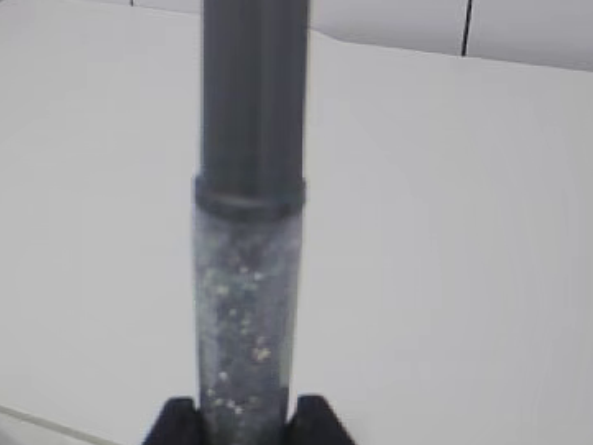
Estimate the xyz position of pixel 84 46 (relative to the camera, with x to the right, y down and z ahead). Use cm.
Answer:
(-23.0, -19.1, 87.3)

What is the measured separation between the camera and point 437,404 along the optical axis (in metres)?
0.448

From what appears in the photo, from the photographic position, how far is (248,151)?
0.299ft

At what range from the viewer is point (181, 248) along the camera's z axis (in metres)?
0.570

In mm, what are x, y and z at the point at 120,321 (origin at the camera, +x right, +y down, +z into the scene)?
(-113, 63, 510)

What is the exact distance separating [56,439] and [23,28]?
0.628 meters

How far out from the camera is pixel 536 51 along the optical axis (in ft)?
2.691

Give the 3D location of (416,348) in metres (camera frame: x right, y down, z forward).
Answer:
(0.071, 0.076, 0.484)

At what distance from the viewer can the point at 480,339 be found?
48.9 cm

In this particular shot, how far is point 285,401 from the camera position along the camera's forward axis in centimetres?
10.6

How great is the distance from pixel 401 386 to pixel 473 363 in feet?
0.152

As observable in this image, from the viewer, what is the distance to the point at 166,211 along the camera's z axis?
0.611 meters

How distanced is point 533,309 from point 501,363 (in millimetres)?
54

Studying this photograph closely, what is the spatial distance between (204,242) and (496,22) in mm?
776

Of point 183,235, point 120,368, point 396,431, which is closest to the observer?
point 396,431

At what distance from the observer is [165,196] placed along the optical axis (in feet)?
2.061

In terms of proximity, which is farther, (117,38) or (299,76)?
(117,38)

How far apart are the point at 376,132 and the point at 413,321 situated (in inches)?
9.45

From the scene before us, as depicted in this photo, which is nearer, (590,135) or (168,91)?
(590,135)

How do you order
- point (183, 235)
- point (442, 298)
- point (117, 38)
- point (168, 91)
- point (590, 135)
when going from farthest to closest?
point (117, 38), point (168, 91), point (590, 135), point (183, 235), point (442, 298)

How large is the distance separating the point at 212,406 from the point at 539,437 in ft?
1.192

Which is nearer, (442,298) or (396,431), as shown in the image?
(396,431)

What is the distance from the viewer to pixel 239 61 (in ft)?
0.288
